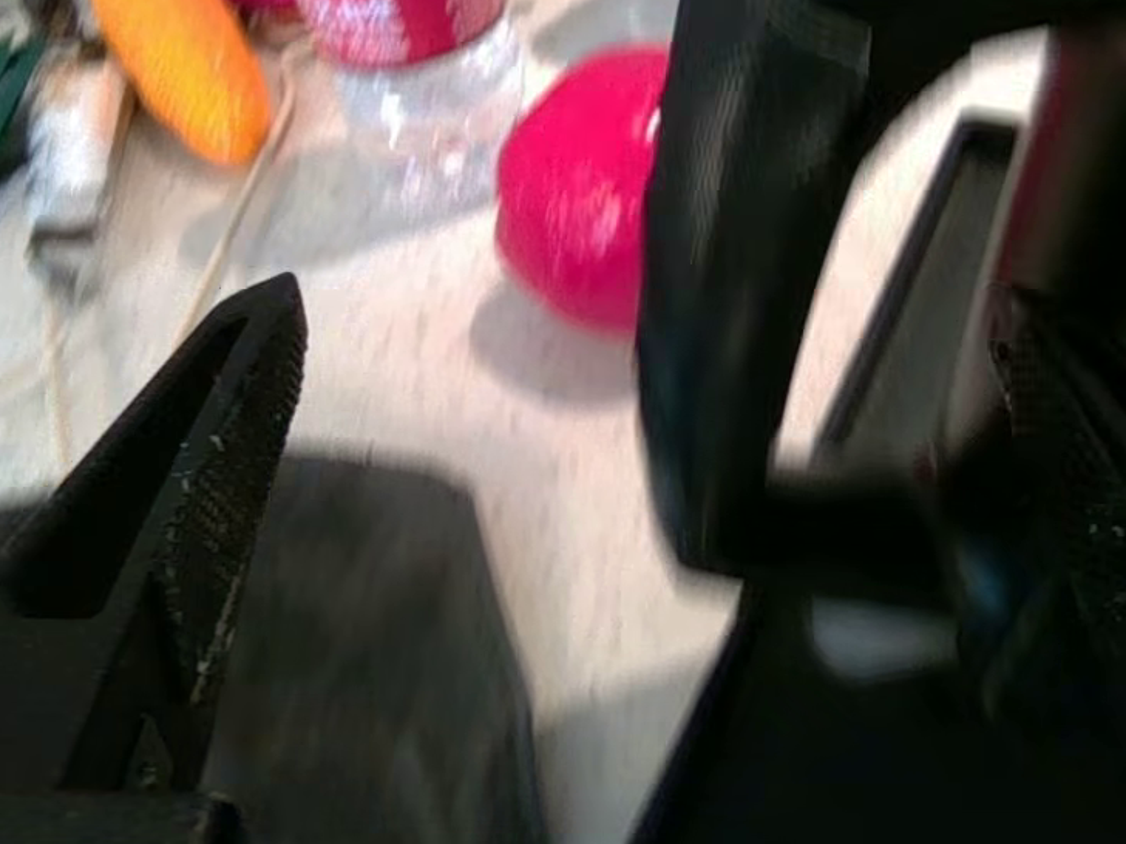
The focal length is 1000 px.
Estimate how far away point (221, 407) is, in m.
0.101
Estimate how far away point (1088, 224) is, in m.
0.122
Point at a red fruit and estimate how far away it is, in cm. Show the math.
Pixel: (576, 155)
Opposite edges: (559, 313), (590, 57)
Span in pixels = √((590 − 559)² + (313 − 57)²) = 258 px
Real span ≈ 7.0 cm
Depth = focal length × real span / span in pixels = 1000 × 7.0 / 258 = 27.1 cm
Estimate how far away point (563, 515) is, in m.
0.266
